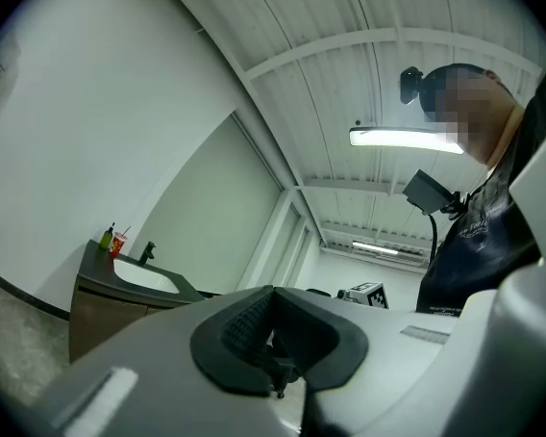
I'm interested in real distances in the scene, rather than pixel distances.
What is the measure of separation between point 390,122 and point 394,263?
372.6cm

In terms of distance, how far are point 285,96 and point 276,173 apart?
1118mm

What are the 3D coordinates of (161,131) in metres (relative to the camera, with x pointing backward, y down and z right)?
(-0.806, -0.641, -0.821)

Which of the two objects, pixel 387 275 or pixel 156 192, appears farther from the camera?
pixel 387 275

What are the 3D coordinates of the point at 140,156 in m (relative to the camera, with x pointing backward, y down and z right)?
(-0.740, -0.427, -0.908)

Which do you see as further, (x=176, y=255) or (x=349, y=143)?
(x=349, y=143)

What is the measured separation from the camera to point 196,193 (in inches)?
50.48

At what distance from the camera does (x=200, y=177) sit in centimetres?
128.4

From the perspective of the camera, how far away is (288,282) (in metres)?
3.40

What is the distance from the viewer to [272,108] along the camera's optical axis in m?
1.45

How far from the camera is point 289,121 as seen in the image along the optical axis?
5.257 ft

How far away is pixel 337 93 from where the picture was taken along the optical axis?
1085 mm

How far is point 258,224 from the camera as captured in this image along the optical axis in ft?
7.03

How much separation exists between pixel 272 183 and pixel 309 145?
80.3 centimetres

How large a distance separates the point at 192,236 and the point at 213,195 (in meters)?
0.47

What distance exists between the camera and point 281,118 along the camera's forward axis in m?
1.60

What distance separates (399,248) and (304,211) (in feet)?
9.20

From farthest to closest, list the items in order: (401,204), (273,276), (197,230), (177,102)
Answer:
(273,276)
(401,204)
(197,230)
(177,102)

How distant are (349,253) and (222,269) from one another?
370.2cm

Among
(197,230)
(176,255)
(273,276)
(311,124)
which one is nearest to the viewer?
(176,255)

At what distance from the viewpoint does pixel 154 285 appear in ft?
2.42

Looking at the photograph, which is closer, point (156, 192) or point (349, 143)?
point (156, 192)

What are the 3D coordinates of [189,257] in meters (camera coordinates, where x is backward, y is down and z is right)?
(-1.310, 0.393, -0.832)
